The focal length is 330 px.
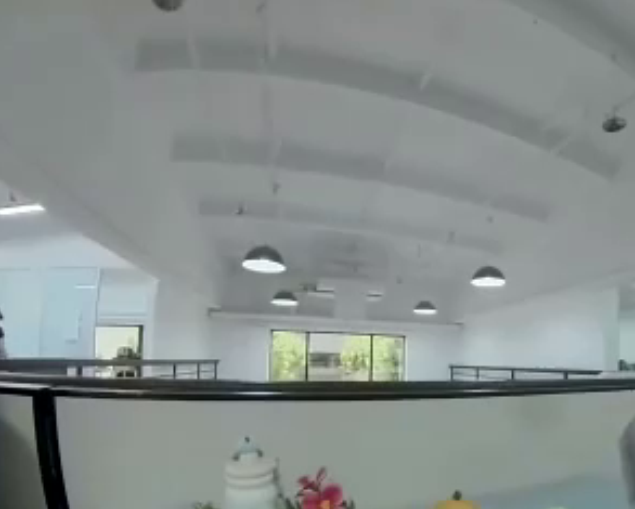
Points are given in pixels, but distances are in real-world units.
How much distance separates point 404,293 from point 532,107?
462.4 cm

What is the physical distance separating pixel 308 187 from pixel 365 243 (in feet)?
5.549

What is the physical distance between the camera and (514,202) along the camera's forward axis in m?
4.479

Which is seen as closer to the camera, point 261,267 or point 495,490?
point 495,490

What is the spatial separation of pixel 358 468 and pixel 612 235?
4687mm

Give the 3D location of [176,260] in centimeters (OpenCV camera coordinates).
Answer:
(-217.5, 3.3, 546.3)

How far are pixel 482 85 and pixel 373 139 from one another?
140.7cm

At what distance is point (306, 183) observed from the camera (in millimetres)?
4807

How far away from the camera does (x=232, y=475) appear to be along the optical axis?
1.309 feet

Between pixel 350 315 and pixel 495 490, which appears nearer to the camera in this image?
pixel 495 490

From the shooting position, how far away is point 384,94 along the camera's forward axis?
3185 millimetres

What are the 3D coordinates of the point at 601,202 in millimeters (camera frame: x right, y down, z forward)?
(3772, -1032, 3534)

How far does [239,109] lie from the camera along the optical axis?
3.808 meters

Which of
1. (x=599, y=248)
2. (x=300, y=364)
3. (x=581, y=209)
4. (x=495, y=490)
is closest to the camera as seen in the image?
(x=495, y=490)

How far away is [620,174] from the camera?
3.170m

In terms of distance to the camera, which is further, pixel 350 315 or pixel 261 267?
pixel 350 315

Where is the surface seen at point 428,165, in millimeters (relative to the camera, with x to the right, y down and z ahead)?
(1352, -1213, 4247)

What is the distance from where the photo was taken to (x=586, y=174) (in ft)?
11.271

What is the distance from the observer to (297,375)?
6.409 meters

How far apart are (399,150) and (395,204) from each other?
3.559ft

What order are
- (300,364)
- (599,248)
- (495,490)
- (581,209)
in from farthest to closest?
(300,364)
(581,209)
(599,248)
(495,490)

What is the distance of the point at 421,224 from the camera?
5.415 m

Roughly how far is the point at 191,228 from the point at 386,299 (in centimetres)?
382.8
